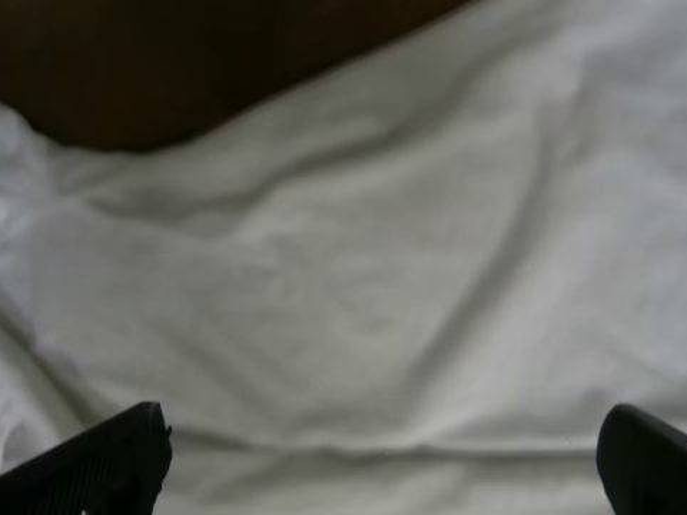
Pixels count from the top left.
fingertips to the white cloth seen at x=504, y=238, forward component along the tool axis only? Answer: About 11.5 centimeters.
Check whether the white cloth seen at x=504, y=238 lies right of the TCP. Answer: Yep.
